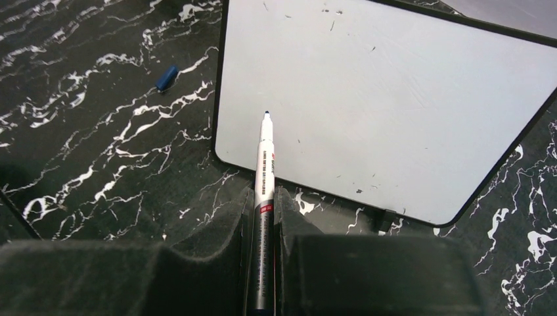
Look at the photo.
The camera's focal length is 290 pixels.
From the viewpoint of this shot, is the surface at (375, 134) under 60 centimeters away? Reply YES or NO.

YES

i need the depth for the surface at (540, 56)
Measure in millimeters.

roughly 221 millimeters

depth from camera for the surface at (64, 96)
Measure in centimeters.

roughly 39.3 centimeters

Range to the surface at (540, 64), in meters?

roughly 0.223 meters

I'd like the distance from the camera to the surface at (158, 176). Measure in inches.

roughly 14.2 inches

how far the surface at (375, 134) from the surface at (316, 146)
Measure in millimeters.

roughly 60 millimeters

